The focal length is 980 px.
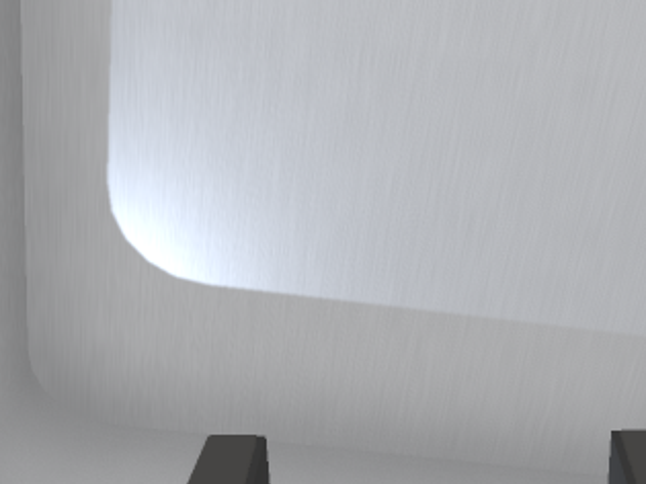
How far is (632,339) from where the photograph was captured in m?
0.332

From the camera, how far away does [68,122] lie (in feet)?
1.003

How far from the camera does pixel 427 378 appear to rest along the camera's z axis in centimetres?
34.4

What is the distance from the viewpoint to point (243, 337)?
0.340 metres

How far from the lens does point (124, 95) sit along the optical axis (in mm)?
300

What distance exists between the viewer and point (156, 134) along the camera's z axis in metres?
0.306

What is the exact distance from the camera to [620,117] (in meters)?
0.294

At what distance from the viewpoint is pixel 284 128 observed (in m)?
0.302

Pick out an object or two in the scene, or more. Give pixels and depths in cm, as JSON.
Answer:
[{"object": "bin", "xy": [452, 103], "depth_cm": 29.5}]
